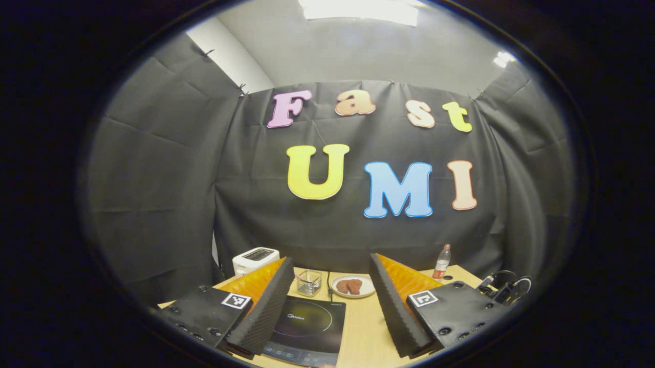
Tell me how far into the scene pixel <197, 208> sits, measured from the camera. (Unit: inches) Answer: Roughly 29 in from the viewpoint.
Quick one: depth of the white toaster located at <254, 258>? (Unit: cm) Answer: It's roughly 57 cm from the lens.
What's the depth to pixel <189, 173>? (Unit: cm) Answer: That's 70 cm.
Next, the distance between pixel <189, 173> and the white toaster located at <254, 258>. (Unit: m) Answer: That's roughly 0.68 m.
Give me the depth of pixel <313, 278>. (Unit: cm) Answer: Looks like 59 cm.
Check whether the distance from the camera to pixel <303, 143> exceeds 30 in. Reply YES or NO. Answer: YES
